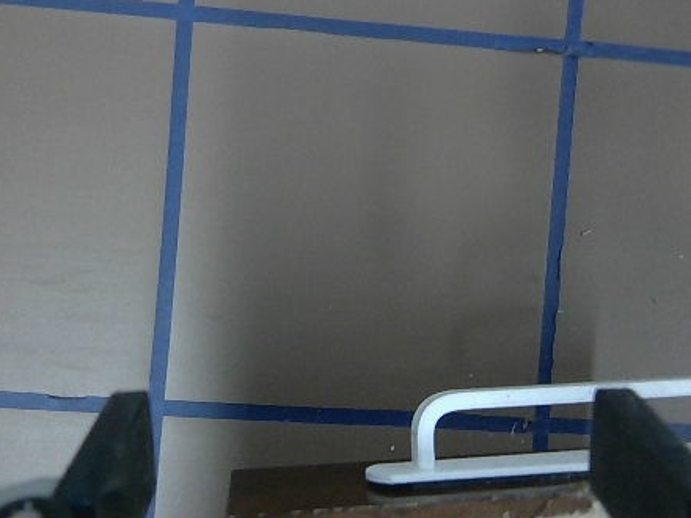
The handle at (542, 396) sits 0.321 meters from the camera.
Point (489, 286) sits 0.460 meters from the camera.
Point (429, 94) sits 0.448 meters from the camera.
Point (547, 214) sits 0.462 meters from the camera.
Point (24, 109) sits 0.421 meters from the camera.
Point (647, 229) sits 0.470 meters from the camera.
